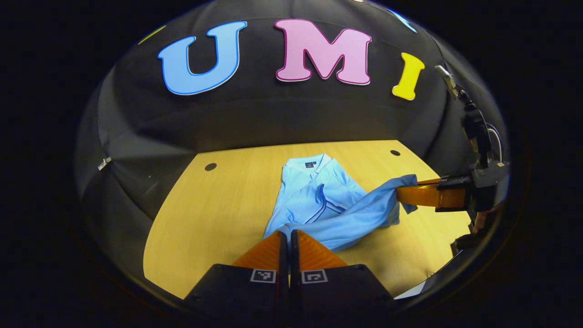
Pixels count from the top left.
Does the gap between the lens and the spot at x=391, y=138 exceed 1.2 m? nope
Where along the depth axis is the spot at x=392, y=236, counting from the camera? Depth: 23.4 cm.
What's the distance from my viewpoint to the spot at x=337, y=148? Depth: 57.6 cm.
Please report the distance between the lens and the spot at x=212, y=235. 27.4 cm or so.
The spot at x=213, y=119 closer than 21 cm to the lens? nope
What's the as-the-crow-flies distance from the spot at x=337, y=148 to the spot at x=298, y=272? About 56.5 cm apart.
